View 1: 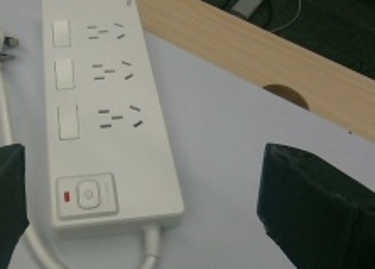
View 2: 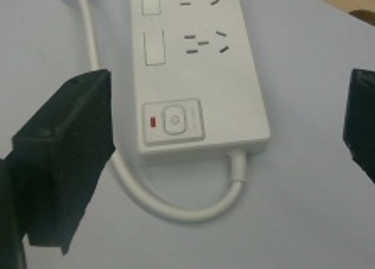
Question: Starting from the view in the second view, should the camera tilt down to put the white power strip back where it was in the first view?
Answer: No.

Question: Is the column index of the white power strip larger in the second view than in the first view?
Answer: Yes.

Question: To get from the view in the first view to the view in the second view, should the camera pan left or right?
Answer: Left.

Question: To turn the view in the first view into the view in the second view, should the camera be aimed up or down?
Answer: Down.

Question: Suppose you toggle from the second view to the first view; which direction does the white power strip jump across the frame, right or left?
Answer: Left.

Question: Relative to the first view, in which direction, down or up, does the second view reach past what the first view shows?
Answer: Down.

